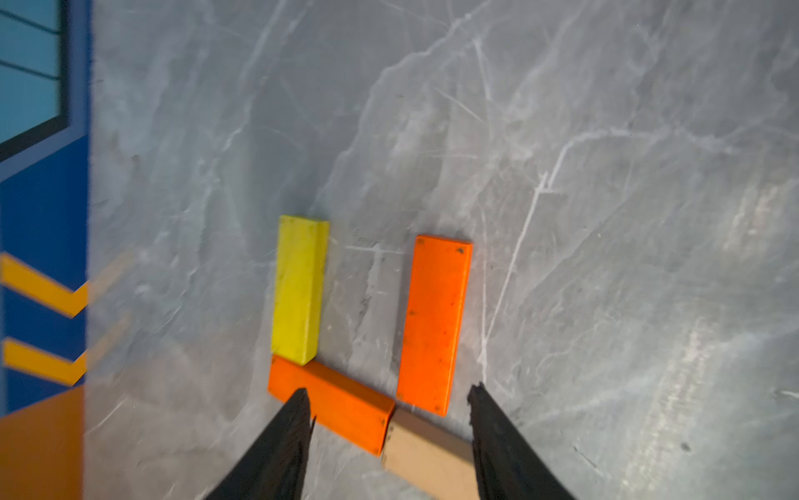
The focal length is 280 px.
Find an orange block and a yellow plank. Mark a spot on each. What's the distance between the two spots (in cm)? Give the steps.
Orange block: at (442, 257), depth ≈ 14.6 cm
Yellow plank: at (301, 233), depth ≈ 17.8 cm
Gap across the image ≈ 8.5 cm
Depth gap = 17.8 − 14.6 = 3.2 cm
Total distance = √(gap across the image² + depth gap²) = √(8.5² + 3.2²) = 9.1 cm
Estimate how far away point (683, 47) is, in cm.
11.5
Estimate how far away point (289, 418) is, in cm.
7.9
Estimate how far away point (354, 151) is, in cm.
17.6
